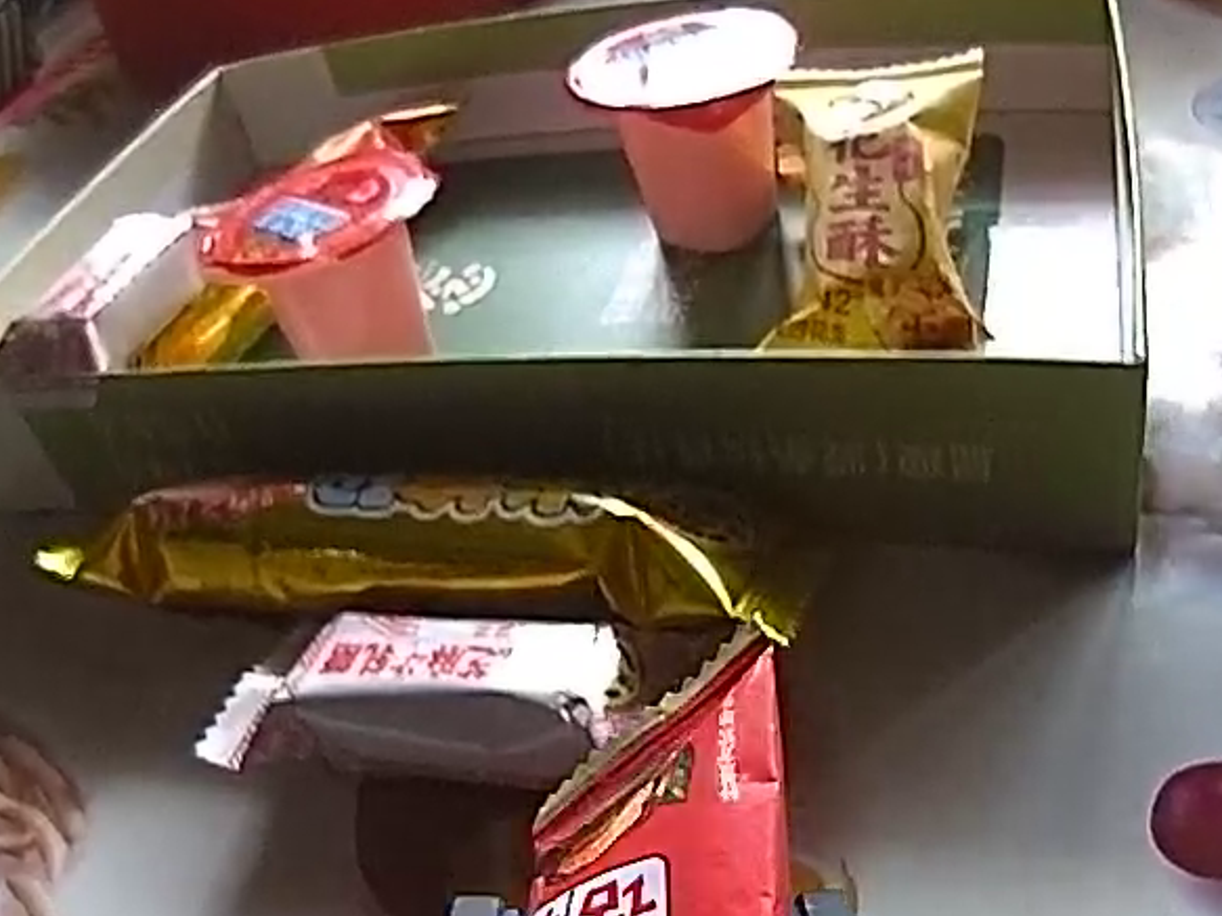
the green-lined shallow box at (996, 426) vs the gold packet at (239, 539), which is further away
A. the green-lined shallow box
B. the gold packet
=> B
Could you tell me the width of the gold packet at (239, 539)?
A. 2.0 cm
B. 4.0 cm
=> A
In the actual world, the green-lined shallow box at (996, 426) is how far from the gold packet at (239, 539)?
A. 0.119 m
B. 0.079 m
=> A
